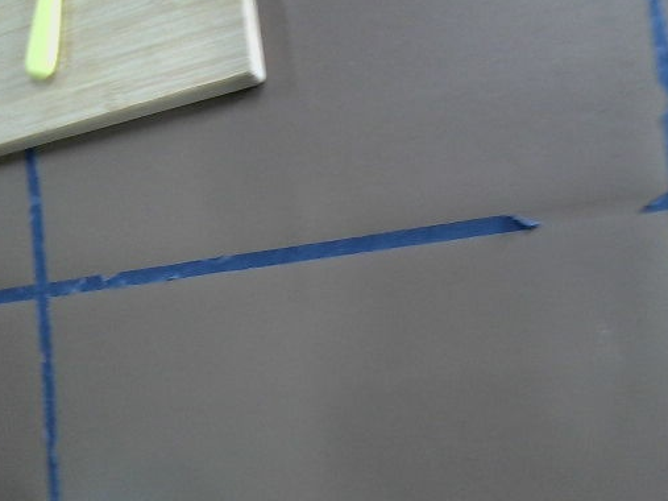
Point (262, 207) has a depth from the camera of 37.7 cm.
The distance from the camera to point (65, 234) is 41.4 cm.
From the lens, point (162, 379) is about 38.8 cm away.
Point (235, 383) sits 37.5 cm from the camera.
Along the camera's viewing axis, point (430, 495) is 33.8 cm out.
